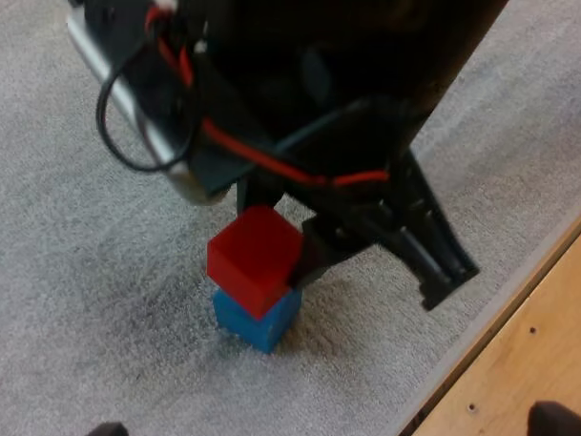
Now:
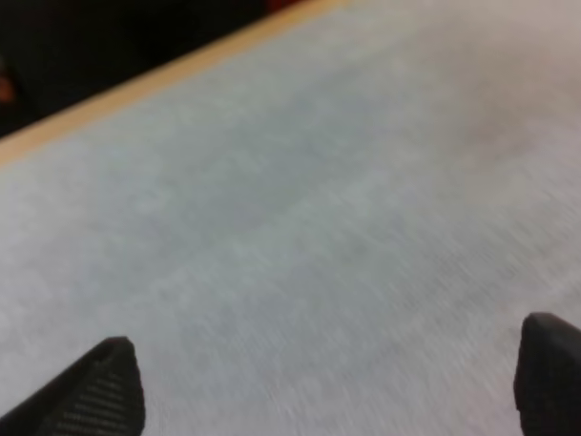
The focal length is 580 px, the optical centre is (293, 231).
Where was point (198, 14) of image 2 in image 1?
out of view
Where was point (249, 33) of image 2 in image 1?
out of view
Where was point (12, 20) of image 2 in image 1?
out of view
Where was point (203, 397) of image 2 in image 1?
out of view
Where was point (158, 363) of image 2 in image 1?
out of view
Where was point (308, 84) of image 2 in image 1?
out of view
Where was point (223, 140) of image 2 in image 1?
out of view
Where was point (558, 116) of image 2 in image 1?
out of view
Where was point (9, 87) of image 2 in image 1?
out of view
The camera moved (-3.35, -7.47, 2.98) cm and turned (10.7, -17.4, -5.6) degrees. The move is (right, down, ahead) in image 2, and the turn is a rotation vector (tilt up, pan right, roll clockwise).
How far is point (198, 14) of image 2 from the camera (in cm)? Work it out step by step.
Same point in image 1: out of view, so can't triangulate
Depth by eye ≈ 76.2 cm
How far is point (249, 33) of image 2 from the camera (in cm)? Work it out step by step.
Same point in image 1: out of view, so can't triangulate
Depth by eye ≈ 68.6 cm
